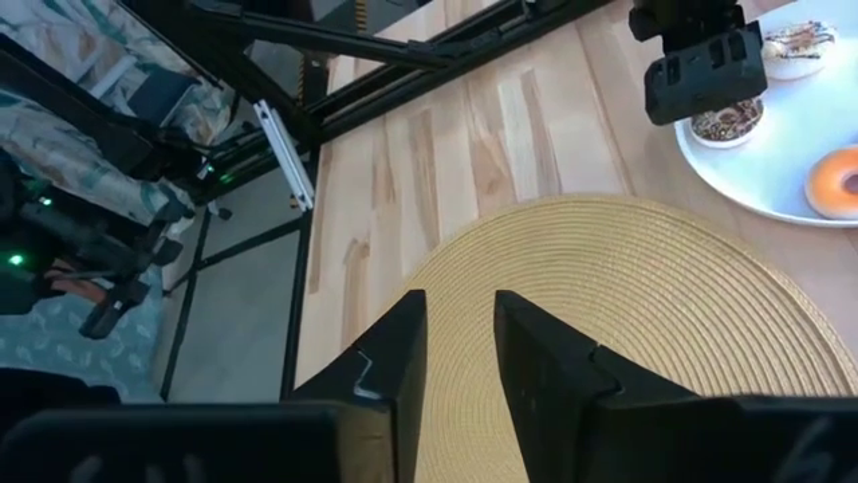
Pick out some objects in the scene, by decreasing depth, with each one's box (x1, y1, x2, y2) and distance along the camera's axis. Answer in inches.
white plate: [674, 0, 858, 228], 12.5 in
round woven placemat: [406, 196, 858, 483], 12.1 in
orange glazed donut: [806, 146, 858, 220], 10.8 in

